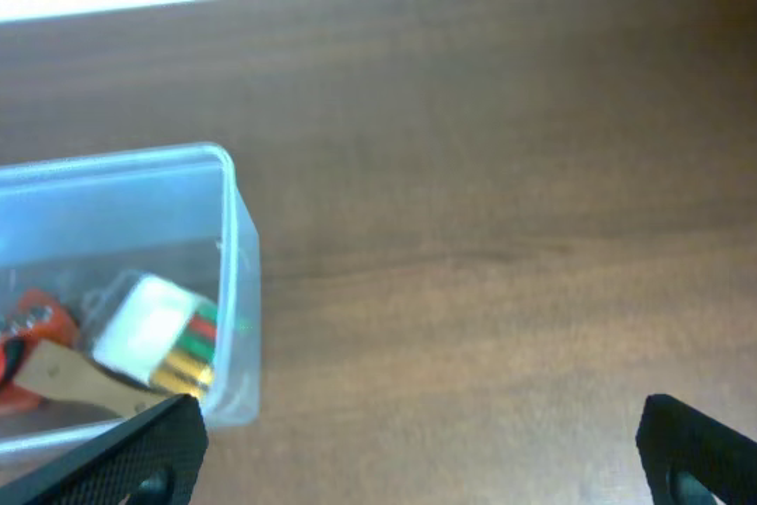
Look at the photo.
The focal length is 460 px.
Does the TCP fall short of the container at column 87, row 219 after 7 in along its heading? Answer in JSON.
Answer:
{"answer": true}
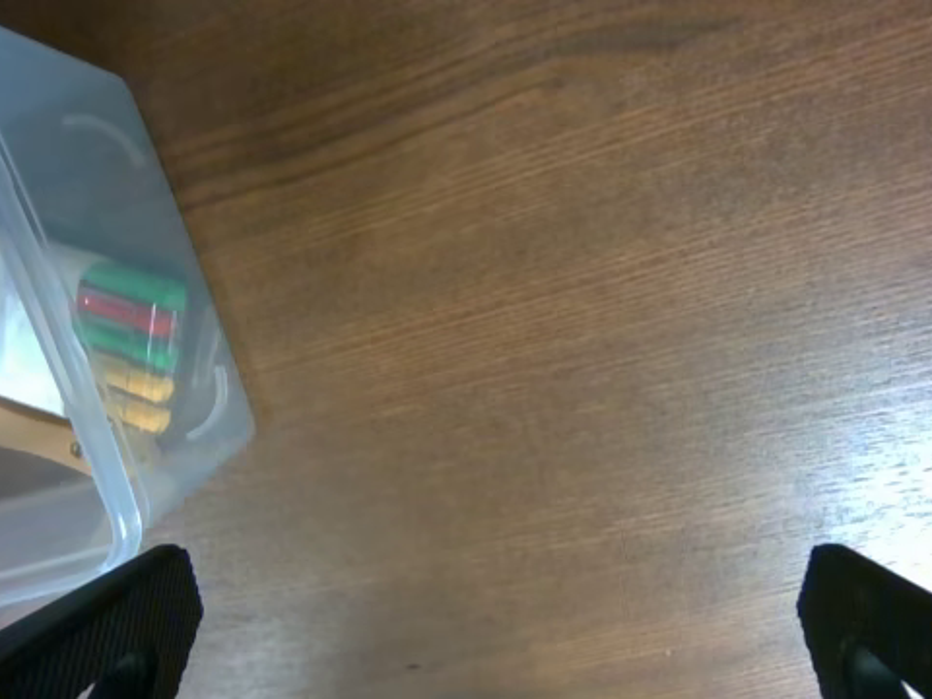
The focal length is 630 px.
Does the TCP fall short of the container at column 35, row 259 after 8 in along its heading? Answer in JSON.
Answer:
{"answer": false}
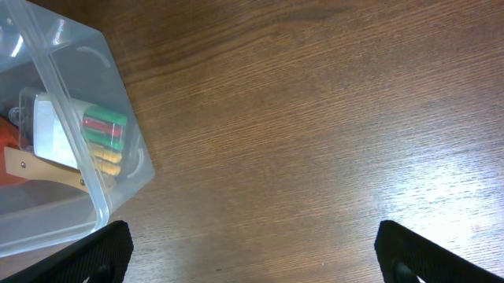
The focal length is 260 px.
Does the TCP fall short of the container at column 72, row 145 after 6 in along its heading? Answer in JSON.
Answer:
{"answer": false}
